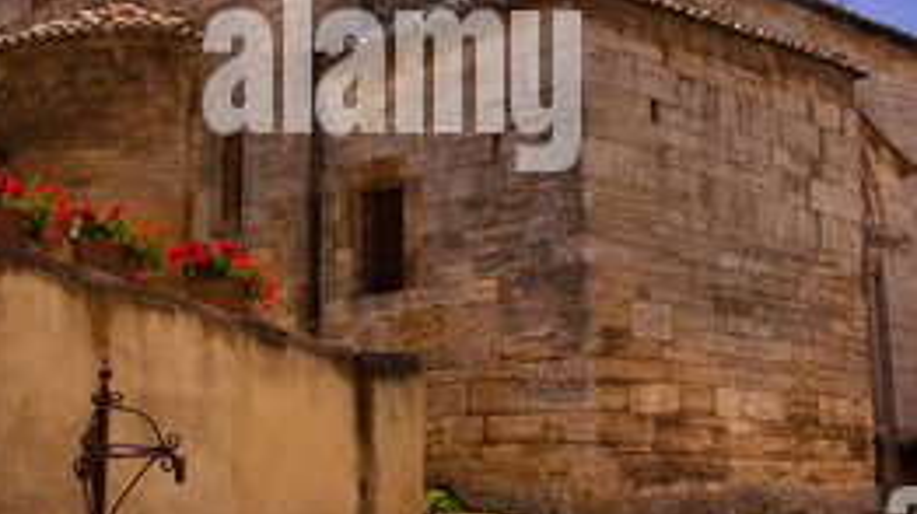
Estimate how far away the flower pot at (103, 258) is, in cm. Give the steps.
Edges: (72, 247), (129, 264)
True span: about 31.5 cm
Span in the image = sqrt((129 - 72)^2 + (264 - 247)^2) = 59 px
Focal length: about 1320 px
Depth = focal length * true span / span in the image = 1320 * 31.5 / 59 = 704.7 cm
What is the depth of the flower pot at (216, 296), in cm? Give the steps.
Edges: (185, 287), (248, 298)
True span: about 35.5 cm
Span in the image = sqrt((248 - 185)^2 + (298 - 287)^2) = 64 px
Depth = focal length * true span / span in the image = 1320 * 35.5 / 64 = 732.2 cm
